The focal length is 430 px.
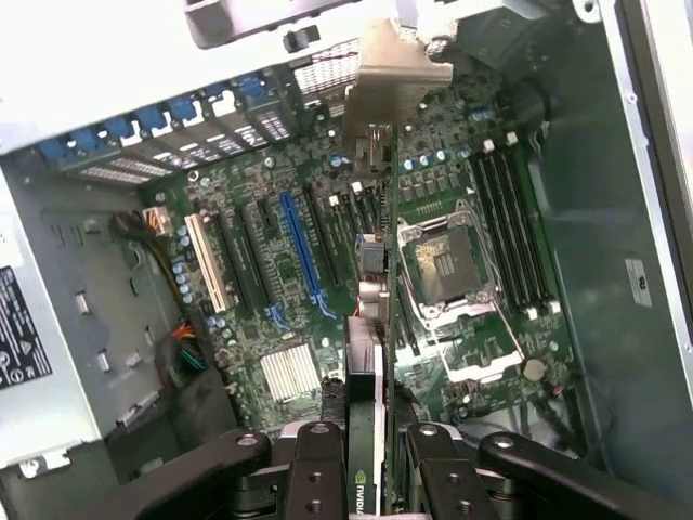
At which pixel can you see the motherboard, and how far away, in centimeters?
(271, 335), 38.2 centimeters

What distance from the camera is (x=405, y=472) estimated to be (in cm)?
10.1

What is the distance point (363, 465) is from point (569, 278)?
0.299 m

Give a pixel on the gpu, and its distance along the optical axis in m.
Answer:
(369, 358), 0.133 m

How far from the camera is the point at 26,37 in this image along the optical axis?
37.5 cm

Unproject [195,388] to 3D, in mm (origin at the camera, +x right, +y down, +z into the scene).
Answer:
(-111, 91, 314)

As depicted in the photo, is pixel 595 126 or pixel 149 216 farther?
pixel 149 216

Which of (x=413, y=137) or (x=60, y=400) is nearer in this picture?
(x=60, y=400)

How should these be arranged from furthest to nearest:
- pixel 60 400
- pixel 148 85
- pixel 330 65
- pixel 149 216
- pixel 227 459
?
pixel 149 216, pixel 330 65, pixel 60 400, pixel 148 85, pixel 227 459

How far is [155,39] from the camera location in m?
0.378

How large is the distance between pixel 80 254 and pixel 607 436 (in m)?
0.438

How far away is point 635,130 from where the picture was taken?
0.719 ft

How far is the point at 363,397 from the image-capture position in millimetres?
127

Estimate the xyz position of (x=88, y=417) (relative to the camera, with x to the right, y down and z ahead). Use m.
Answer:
(-0.145, 0.086, 0.238)

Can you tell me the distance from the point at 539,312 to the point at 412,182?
157 mm

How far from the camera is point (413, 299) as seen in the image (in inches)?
14.84

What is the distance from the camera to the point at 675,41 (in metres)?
0.213

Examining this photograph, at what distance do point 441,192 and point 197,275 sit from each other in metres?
0.226

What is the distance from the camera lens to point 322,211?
371 mm
